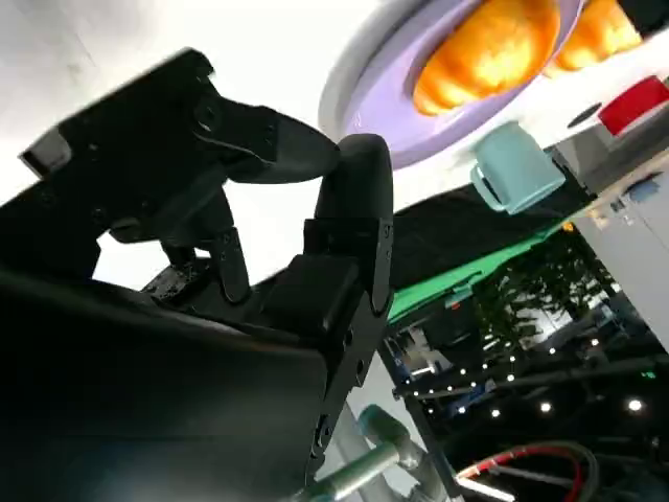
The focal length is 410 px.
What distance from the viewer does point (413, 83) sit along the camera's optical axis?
0.306 m

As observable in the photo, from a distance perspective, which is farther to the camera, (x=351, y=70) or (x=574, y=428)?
(x=574, y=428)

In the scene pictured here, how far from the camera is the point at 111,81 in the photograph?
18.9cm

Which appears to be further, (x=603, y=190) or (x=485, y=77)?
(x=603, y=190)

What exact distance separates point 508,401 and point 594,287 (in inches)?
77.65

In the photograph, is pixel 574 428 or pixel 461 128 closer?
pixel 461 128

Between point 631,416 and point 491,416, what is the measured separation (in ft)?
5.089

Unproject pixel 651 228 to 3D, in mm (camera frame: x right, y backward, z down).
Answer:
(1707, -2183, -143)

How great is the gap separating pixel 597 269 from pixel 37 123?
4.442 metres

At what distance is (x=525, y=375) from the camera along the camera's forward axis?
4.900 metres

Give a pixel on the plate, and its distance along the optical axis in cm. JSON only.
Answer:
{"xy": [387, 99], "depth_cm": 30.8}

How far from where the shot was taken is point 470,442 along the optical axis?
5.344m

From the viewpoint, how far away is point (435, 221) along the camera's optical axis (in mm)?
966

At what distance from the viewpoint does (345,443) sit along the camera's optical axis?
4.735 feet

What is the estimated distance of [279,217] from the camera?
1.480 feet

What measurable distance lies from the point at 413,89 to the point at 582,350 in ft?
17.054

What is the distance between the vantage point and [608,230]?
7.774 feet

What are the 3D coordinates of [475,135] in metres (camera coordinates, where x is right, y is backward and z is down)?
(0.168, -0.490, -0.144)
